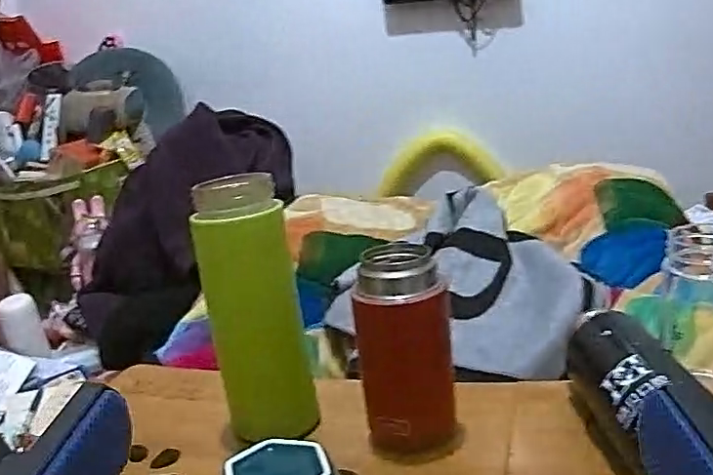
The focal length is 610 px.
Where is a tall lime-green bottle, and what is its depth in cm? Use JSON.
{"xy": [238, 219], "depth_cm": 36.2}
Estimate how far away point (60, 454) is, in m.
0.09
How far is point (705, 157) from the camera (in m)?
1.70
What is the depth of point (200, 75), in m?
2.00
